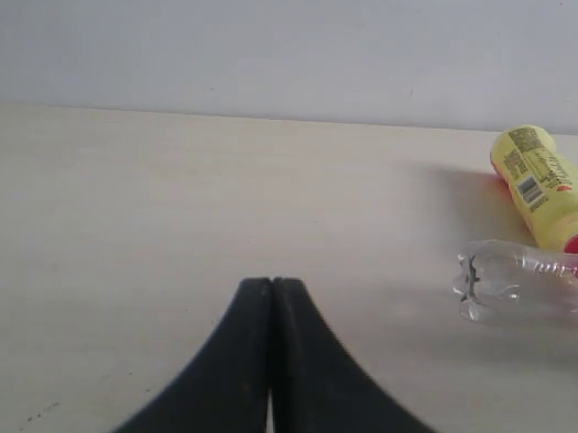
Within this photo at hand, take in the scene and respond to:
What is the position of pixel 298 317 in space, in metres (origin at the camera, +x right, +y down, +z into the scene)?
(0.002, 0.018, 0.099)

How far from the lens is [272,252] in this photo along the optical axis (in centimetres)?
45.9

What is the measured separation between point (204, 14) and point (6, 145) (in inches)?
10.30

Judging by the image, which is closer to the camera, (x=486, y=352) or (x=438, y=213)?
(x=486, y=352)

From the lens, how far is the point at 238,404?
0.236 ft

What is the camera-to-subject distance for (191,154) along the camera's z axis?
0.592m

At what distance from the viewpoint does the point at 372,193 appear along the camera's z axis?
55.3cm

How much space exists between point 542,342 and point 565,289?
4.1cm

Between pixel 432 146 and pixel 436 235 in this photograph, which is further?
pixel 432 146

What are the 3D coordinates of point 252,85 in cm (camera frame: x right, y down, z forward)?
(-4.5, -16.5, 66.7)

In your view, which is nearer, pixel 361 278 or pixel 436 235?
pixel 361 278

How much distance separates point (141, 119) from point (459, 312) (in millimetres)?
435

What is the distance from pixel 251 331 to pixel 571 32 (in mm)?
700

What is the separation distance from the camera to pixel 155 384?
0.342m

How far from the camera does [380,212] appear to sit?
20.67 inches

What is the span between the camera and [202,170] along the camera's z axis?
0.564 metres

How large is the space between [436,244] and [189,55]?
364mm

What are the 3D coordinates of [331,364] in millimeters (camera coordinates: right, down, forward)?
(6, 22, 84)

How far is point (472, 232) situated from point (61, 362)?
36.0 centimetres

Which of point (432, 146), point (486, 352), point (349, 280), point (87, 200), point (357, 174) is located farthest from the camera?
point (432, 146)

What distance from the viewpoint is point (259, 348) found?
88 mm

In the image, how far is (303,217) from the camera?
507 millimetres

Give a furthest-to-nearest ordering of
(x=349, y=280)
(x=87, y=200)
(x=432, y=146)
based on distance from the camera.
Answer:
(x=432, y=146) > (x=87, y=200) > (x=349, y=280)
